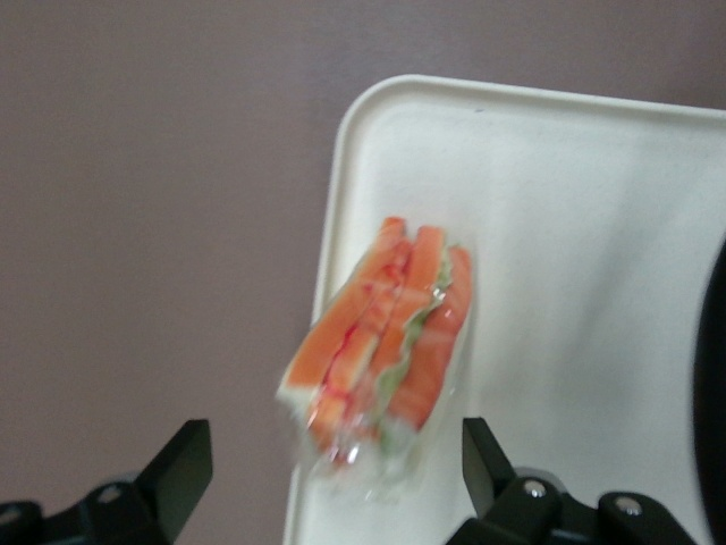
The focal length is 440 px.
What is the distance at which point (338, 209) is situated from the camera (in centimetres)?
21.9

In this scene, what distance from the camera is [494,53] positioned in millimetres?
200

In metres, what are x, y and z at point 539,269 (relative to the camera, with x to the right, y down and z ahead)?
(0.081, -0.002, 0.206)

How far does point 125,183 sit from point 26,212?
7.2 cm

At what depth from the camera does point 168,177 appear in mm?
240

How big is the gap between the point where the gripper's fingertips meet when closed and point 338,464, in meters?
0.017

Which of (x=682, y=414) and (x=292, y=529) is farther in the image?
(x=292, y=529)

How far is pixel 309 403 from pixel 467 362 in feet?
0.320

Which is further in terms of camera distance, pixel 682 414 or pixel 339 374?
pixel 682 414

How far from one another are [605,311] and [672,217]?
0.050m

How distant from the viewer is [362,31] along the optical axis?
0.209 metres

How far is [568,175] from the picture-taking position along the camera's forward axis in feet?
0.649

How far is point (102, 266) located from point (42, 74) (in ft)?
0.368

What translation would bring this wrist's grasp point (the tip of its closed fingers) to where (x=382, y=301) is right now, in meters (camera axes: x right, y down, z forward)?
(0.015, -0.043, 0.012)

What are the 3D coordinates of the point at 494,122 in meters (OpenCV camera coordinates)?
(0.058, -0.070, 0.201)

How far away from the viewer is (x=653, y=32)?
7.35 inches

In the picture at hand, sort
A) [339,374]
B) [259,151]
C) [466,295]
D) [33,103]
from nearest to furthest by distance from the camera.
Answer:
1. [339,374]
2. [466,295]
3. [259,151]
4. [33,103]

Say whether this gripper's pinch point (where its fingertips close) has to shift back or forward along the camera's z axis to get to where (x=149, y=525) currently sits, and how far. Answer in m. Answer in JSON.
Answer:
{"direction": "back", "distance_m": 0.075}

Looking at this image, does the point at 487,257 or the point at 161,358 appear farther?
the point at 161,358

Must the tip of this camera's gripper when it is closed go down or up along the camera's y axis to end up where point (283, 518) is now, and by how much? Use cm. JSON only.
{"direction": "down", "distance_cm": 9.4}

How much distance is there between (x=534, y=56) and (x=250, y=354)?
0.210m

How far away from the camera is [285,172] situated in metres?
0.227

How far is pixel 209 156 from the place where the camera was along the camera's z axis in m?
0.234

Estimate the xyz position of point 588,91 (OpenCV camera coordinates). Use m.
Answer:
(0.099, -0.082, 0.195)

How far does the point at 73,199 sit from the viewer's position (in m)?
0.254

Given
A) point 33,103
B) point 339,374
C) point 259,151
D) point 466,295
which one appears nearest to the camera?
point 339,374

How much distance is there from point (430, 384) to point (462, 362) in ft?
0.188
